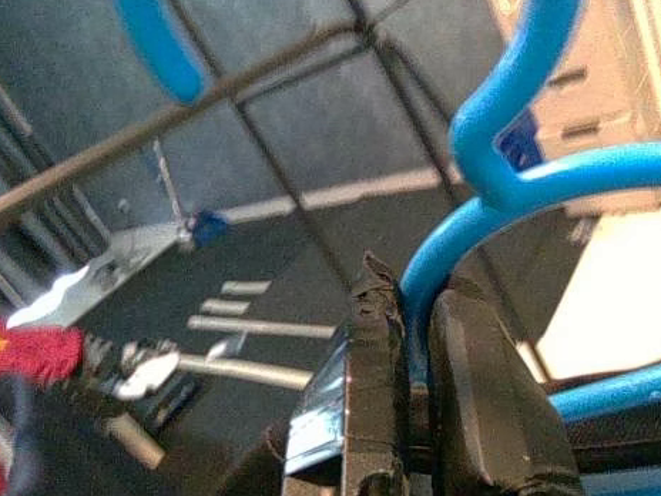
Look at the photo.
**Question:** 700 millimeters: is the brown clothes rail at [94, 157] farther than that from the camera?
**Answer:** no

